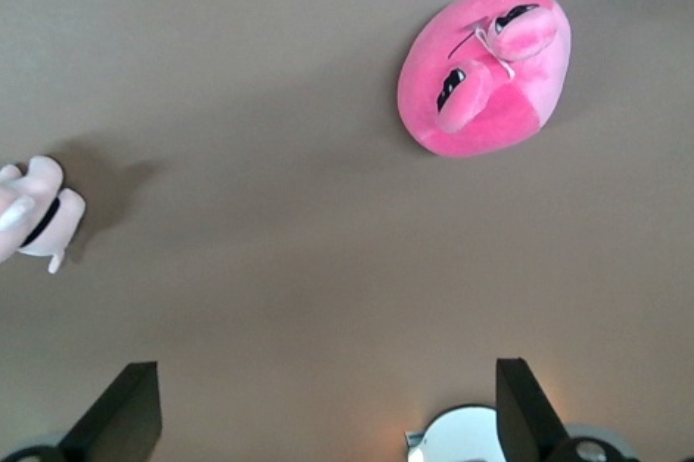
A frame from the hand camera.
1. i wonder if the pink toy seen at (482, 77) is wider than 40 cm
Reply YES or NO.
NO
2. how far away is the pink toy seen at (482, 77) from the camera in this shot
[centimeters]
46.6
